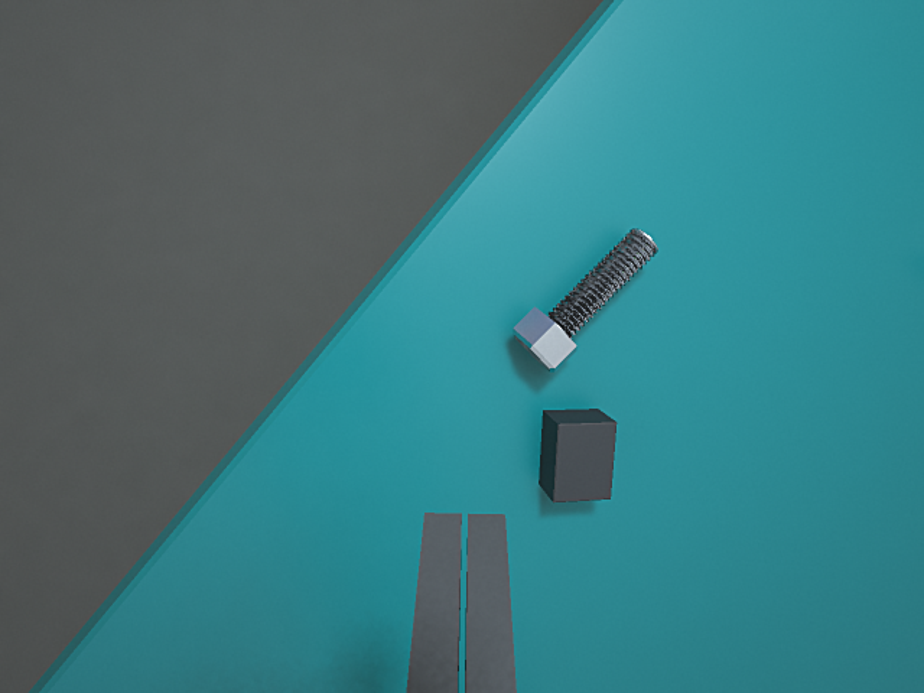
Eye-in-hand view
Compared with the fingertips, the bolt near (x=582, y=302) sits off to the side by 3.7 cm to the right.
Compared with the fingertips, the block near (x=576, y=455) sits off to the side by 3.6 cm to the right.
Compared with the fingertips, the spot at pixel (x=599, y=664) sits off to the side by 5.2 cm to the right.
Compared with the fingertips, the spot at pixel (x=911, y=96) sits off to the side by 15.9 cm to the right.
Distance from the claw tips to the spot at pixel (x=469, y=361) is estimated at 12.1 cm.
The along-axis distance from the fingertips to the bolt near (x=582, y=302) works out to 11.8 cm.
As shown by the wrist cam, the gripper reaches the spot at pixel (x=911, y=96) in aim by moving up.
